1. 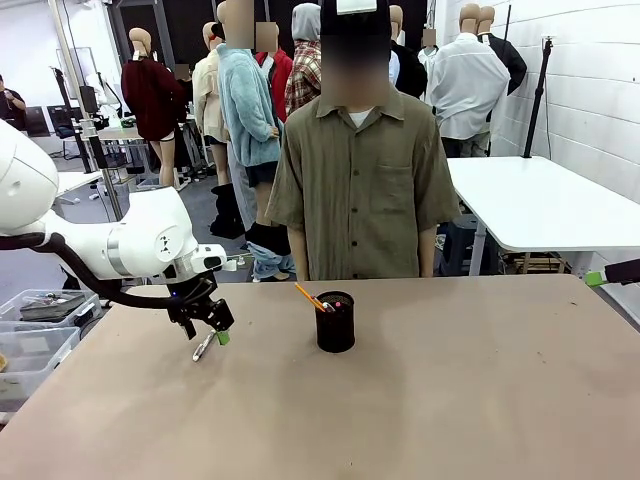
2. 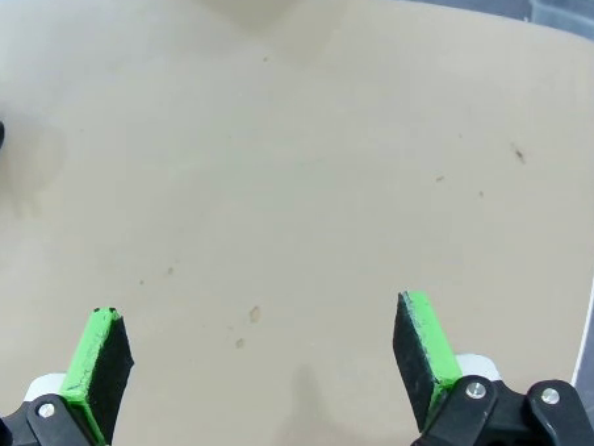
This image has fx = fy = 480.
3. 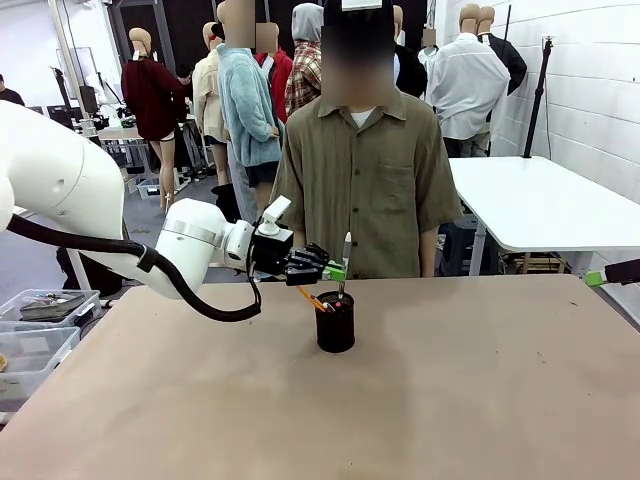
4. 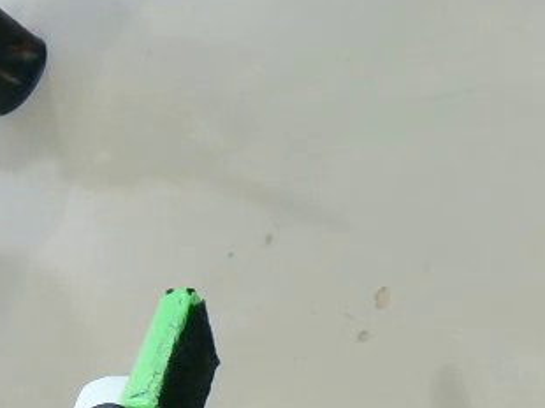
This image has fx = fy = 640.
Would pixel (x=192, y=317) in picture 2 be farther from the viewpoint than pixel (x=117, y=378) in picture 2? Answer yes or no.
Yes.
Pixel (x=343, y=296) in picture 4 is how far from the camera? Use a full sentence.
The distance between the lens and pixel (x=343, y=296) in picture 4 is 13.5 in.
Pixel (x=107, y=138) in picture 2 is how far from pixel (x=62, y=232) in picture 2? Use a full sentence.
A string stretched from pixel (x=62, y=232) in picture 2 to pixel (x=107, y=138) in picture 2 would measure 3.9 in.
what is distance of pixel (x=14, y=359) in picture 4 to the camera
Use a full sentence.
From the lens, pixel (x=14, y=359) in picture 4 is about 17.1 in away.
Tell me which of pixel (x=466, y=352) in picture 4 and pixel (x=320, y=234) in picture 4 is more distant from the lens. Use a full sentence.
Of pixel (x=466, y=352) in picture 4 and pixel (x=320, y=234) in picture 4, the one sitting further away is pixel (x=320, y=234) in picture 4.
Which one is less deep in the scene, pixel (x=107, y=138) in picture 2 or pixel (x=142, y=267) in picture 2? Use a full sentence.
Between pixel (x=107, y=138) in picture 2 and pixel (x=142, y=267) in picture 2, the one more in the foreground is pixel (x=142, y=267) in picture 2.
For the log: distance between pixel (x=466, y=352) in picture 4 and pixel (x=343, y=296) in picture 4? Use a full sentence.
A string stretched from pixel (x=466, y=352) in picture 4 to pixel (x=343, y=296) in picture 4 would measure 2.9 in.
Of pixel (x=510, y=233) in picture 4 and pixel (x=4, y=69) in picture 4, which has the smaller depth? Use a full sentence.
Pixel (x=510, y=233) in picture 4 and pixel (x=4, y=69) in picture 4 differ in depth, and the closer of them is pixel (x=510, y=233) in picture 4.
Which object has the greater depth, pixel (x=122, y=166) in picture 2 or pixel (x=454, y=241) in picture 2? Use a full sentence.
Seen from the camera, of pixel (x=122, y=166) in picture 2 and pixel (x=454, y=241) in picture 2 the further one is pixel (x=122, y=166) in picture 2.
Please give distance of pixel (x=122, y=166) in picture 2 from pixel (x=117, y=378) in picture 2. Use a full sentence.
Pixel (x=122, y=166) in picture 2 and pixel (x=117, y=378) in picture 2 are 12.3 in apart.
